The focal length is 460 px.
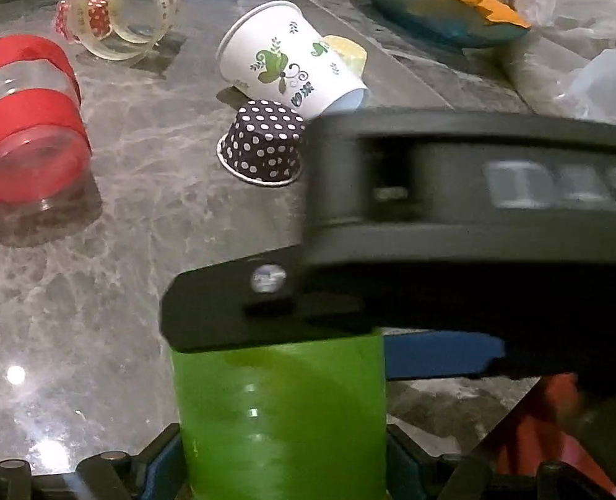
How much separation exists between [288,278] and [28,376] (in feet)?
0.424

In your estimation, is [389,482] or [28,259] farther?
[28,259]

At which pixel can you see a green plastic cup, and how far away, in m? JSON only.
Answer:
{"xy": [282, 447], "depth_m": 0.103}

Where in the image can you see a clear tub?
(121, 15)

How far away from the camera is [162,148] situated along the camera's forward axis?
0.250 meters

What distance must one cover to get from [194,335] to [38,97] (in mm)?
143

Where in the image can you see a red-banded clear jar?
(15, 119)

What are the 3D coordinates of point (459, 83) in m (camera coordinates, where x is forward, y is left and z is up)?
(0.462, -0.163, 0.185)

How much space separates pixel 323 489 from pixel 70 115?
17.8 centimetres

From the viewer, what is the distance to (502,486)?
82 millimetres

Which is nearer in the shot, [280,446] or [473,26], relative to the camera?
[280,446]

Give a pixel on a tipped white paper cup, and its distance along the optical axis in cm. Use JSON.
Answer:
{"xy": [288, 60], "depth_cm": 25.5}

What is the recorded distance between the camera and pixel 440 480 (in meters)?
0.097

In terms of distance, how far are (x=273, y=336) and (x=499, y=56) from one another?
0.606 meters

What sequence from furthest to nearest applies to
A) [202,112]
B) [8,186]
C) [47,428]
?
[202,112], [8,186], [47,428]

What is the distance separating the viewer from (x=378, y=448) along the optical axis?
0.373ft

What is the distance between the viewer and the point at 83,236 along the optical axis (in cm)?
19.7

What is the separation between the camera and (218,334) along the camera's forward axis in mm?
94

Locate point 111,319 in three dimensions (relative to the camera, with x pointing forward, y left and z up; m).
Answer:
(0.177, 0.081, -0.027)

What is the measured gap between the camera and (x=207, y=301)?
9.5 cm

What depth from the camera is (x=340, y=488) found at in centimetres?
10.5

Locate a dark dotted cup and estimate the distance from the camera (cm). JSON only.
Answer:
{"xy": [264, 140], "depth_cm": 23.9}
